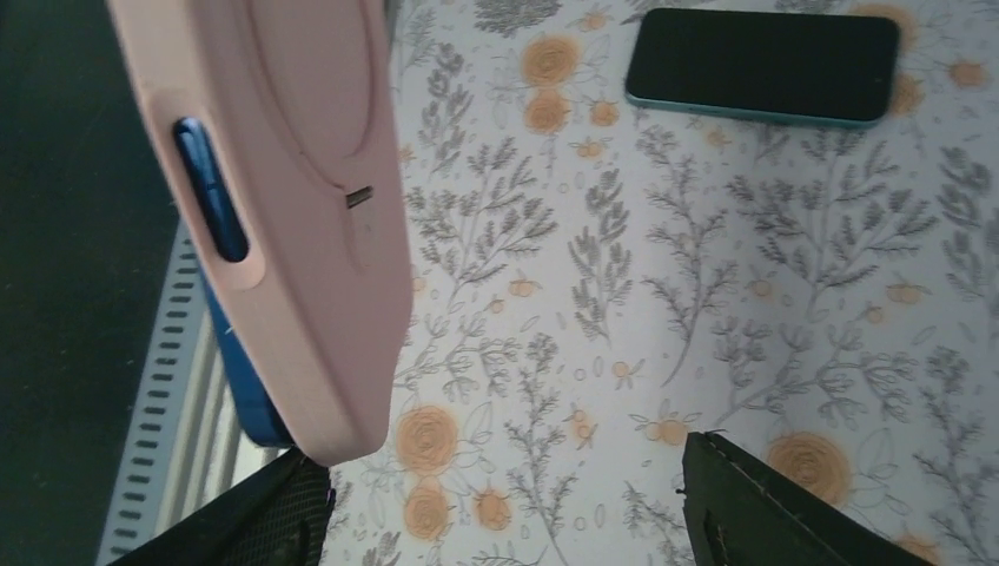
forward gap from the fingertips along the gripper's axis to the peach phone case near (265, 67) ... 7 mm
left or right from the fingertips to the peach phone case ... left
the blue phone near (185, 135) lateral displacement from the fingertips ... left: 43 mm
